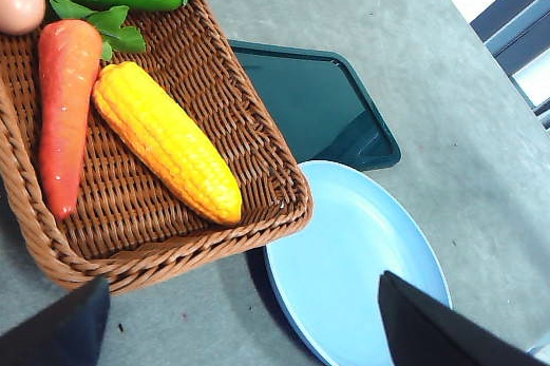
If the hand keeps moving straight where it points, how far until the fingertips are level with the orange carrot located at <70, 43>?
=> 0.219 metres
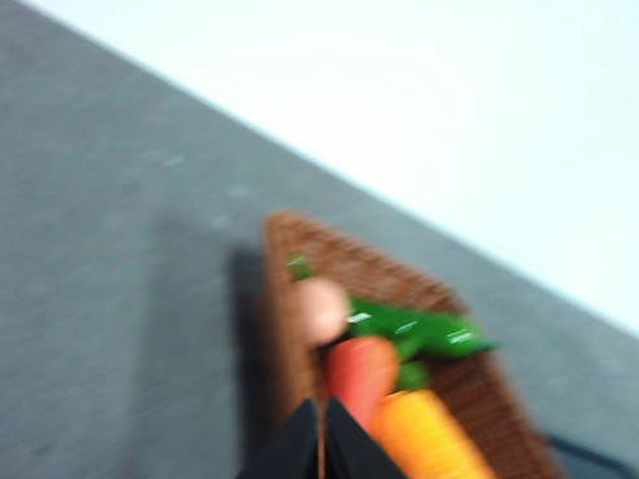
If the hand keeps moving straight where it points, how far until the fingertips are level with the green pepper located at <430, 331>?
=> 0.287 metres
